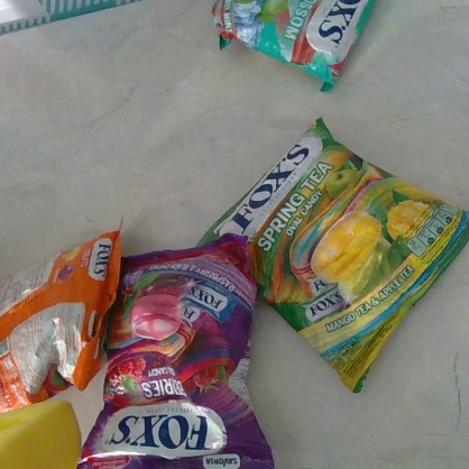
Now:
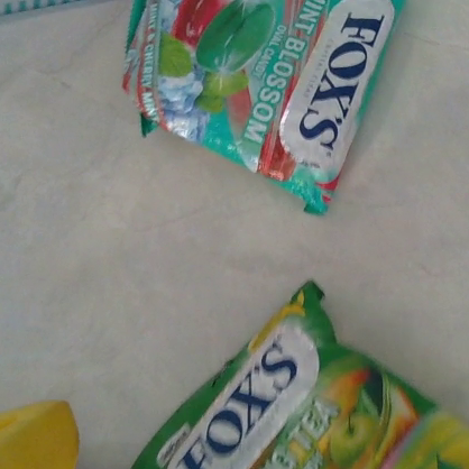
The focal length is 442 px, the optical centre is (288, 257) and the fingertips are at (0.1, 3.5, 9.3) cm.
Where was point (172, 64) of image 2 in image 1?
out of view
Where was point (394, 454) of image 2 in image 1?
[365, 188]
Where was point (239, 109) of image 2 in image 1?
[282, 20]
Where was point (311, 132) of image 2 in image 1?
[325, 33]
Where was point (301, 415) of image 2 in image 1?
[310, 173]
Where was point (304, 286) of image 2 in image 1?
[317, 119]
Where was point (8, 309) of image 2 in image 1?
[119, 165]
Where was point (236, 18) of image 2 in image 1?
out of view
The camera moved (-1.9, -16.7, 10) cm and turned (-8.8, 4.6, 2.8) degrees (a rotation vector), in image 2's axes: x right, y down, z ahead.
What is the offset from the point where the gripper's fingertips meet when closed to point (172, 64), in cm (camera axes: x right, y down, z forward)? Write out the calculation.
Same point in image 1: out of view, so can't triangulate
Estimated depth ≈ 21.8 cm
Right of the camera = (x − centre x) × depth / focal length = (172 − 288) × 21.8 / 442 = -5.7 cm
Down from the camera = (y − centre y) × depth / focal length = (64 − 257) × 21.8 / 442 = -9.5 cm
From the fingertips = (right, down, depth) − fingertips = (-5.7, -9.5, 21.8) − (0.1, 3.5, 9.3) = (-5.8, -13.0, 12.5) cm
Between the fingers? no
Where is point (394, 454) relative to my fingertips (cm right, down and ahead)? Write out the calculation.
Same point in image 1: (365, 188)
Lens distortion: small
With the camera's turn undone = (365, 188) rotated by (8.8, -4.6, -2.8) degrees = (326, 114)
Disparity in y = 114 − 454 = -340 px
Pixels from centre = 114 − 257 = -143 px
Depth = (focal length × move down − pixels from centre × move ahead) / disparity = (442 × (-16.7) − (-143) × 10) / (-340) = (-7381.4 − (-1430)) / (-340) = -5951.4 / (-340) = 17.5 cm
Right of the camera = (x − centre x) × depth / focal length = (394 − 288) × 17.5 / 442 = 4.2 cm
Down from the camera = (y − centre y) × depth / focal length = (454 − 257) × 17.5 / 442 = 7.8 cm
From the fingertips = (right, down, depth) − fingertips = (4.2, 7.8, 17.5) − (0.1, 3.5, 9.3) = (4.1, 4.3, 8.2) cm
Between the fingers? no
